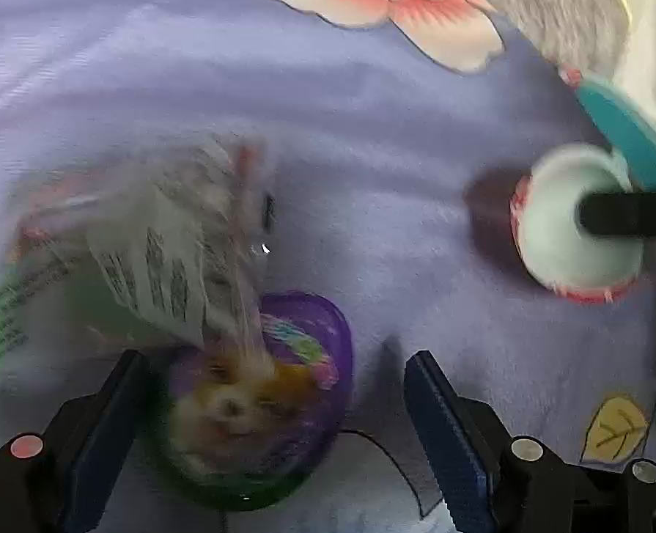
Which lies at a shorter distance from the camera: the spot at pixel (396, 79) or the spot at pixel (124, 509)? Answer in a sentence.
Of the spot at pixel (124, 509) and the spot at pixel (396, 79), the one nearer the lens is the spot at pixel (124, 509).
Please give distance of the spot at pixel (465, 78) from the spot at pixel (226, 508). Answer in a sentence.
A straight line from the spot at pixel (465, 78) to the spot at pixel (226, 508) would be 20.1 cm long.
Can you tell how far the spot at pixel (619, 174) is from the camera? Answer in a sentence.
The scene depth at the spot at pixel (619, 174) is 14.6 cm.
